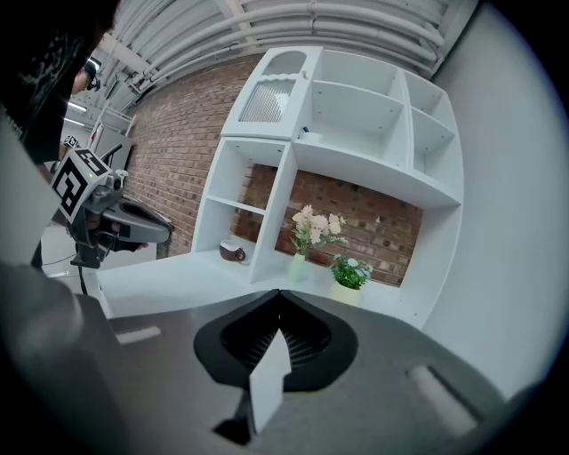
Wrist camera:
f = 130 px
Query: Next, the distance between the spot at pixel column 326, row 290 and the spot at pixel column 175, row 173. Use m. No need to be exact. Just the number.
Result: 1.36
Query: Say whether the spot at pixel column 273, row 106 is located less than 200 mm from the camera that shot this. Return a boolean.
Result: False
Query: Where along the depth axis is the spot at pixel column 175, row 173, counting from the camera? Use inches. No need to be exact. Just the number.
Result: 36
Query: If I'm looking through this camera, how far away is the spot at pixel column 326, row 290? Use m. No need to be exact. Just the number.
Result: 0.53
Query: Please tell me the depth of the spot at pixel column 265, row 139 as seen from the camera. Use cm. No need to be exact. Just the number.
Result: 42
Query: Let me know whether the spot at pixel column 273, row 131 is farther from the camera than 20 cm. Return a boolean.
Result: True
